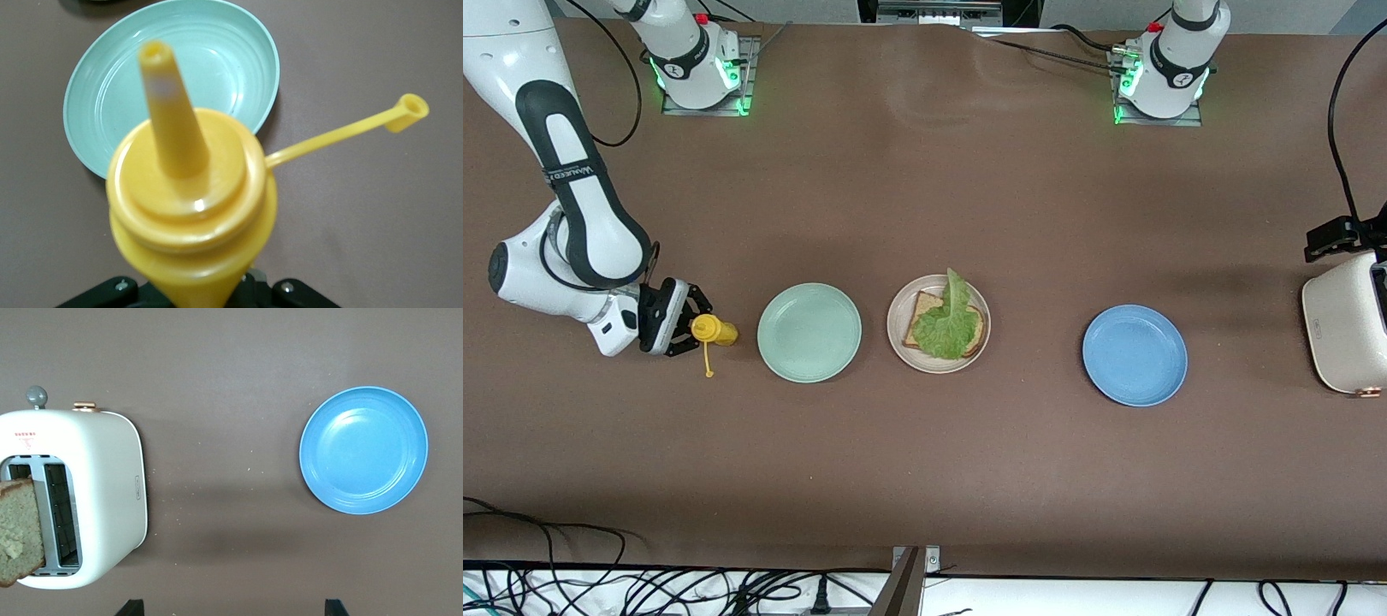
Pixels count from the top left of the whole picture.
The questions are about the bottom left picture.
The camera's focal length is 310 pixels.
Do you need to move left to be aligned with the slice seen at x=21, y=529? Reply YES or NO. YES
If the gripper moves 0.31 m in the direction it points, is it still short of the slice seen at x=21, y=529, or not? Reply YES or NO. NO
